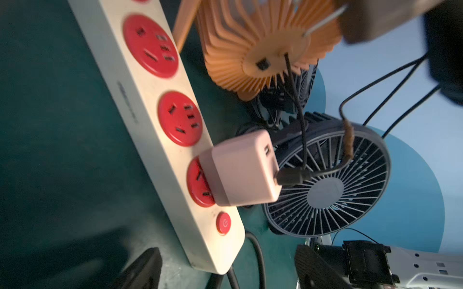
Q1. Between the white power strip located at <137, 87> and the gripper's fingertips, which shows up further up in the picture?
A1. In the picture, the white power strip located at <137, 87> appears further up.

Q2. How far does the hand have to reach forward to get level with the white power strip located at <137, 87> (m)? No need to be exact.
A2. The white power strip located at <137, 87> is 0.03m ahead.

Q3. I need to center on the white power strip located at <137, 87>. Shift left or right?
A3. Confirmed: left.

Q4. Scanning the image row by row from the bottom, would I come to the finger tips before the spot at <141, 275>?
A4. No.

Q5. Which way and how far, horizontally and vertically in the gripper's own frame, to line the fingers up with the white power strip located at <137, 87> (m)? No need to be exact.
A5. The alignment correction needed for the white power strip located at <137, 87> in the gripper frame is 0.05m to the left and 0.08m up.

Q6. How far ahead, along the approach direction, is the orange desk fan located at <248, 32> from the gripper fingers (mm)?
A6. Around 69mm forward.

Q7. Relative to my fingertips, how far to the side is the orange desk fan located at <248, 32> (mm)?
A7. Roughly 13mm to the right.

